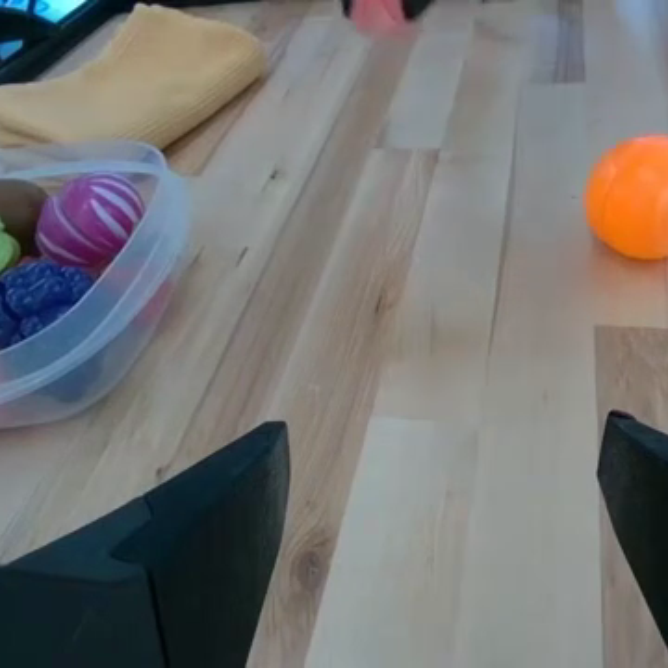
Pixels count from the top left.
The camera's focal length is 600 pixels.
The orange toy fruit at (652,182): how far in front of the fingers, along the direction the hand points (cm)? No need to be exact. Looks like 17 cm.
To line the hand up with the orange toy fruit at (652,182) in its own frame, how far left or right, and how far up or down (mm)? It's 105 mm right and 31 mm up in the gripper's frame.
